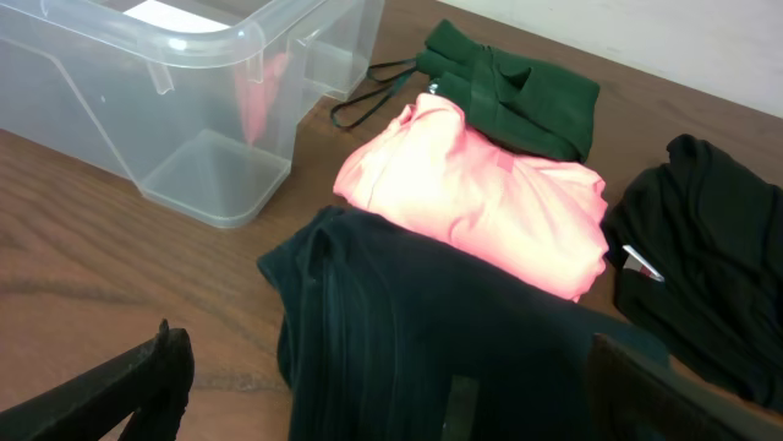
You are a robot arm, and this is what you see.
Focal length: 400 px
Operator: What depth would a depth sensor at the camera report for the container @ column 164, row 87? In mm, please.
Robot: Around 175 millimeters
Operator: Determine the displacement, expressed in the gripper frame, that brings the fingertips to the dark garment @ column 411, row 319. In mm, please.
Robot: Right 10 millimeters / down 45 millimeters / forward 74 millimeters
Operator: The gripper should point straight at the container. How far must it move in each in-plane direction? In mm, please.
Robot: Left 100 millimeters / up 51 millimeters
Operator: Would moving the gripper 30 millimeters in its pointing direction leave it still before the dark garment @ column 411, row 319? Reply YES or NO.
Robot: YES
